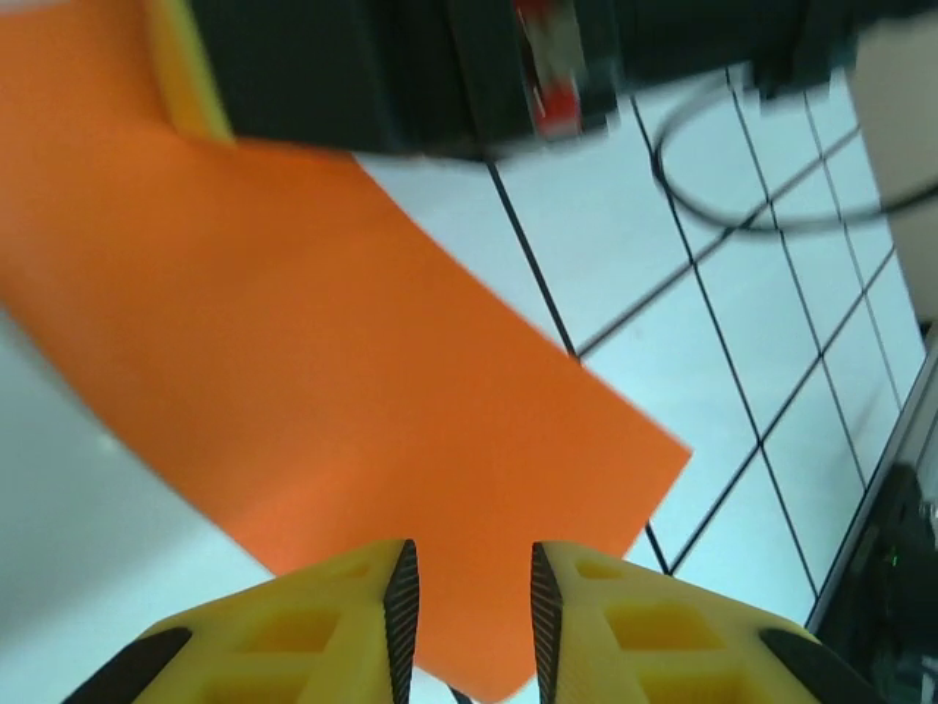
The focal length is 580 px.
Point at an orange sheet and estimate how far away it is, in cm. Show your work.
Location: (242, 304)
Edge pixels: (156, 470), (391, 201)
Span in the image = sqrt((391 - 156)**2 + (470 - 201)**2) = 357 px
Physical span ~ 9.7 cm
Distance = focal length * physical span / span in the image = 580 * 9.7 / 357 = 15.8 cm
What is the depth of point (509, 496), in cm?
18.9
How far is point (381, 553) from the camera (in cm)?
8.3
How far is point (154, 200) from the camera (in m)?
0.134
